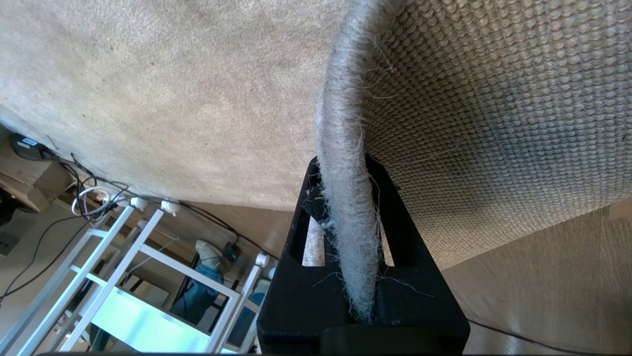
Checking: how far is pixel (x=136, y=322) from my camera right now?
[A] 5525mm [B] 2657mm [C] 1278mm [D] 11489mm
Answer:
C
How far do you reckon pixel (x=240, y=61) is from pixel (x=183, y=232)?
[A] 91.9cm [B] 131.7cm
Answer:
B
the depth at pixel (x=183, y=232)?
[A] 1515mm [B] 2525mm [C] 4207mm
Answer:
A
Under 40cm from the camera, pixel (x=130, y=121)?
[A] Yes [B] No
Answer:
B
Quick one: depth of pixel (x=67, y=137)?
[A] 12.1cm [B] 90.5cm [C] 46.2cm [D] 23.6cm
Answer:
B
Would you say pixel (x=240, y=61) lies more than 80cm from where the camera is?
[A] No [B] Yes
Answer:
A
